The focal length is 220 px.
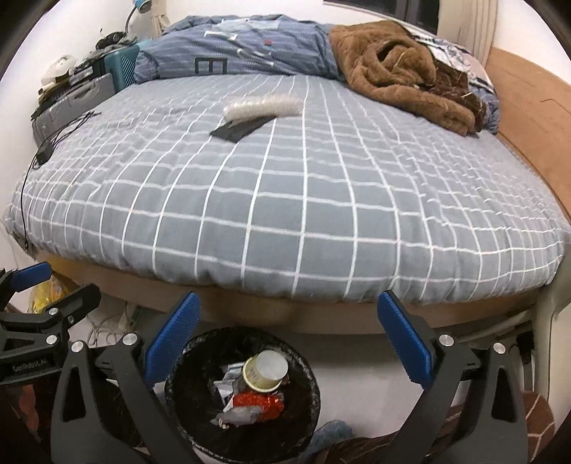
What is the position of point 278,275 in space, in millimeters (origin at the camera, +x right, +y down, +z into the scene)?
(-11, 39, 199)

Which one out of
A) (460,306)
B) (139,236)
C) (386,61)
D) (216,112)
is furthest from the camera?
(386,61)

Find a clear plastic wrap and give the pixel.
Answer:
[262,106]

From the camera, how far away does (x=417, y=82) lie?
582 mm

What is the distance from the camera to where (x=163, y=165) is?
242mm

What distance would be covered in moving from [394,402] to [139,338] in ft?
2.434

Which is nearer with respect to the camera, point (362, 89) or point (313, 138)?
point (313, 138)

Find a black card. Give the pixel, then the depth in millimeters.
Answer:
(239, 128), 322 millimeters

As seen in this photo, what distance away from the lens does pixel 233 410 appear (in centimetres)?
34.9

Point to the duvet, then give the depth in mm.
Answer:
(286, 199), 213 mm

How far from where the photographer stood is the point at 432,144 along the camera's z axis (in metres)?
0.387

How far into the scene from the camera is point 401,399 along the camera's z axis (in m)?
0.479

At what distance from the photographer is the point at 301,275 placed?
198 millimetres

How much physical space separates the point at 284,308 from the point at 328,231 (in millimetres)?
136

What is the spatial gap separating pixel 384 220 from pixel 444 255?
0.292 ft

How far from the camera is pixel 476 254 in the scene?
20.9 centimetres

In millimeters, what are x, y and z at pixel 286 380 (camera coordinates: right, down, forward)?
(-11, 318, 398)

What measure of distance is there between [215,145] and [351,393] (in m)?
0.697

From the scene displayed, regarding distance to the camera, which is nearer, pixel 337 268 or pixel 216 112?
pixel 337 268

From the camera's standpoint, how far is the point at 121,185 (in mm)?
212
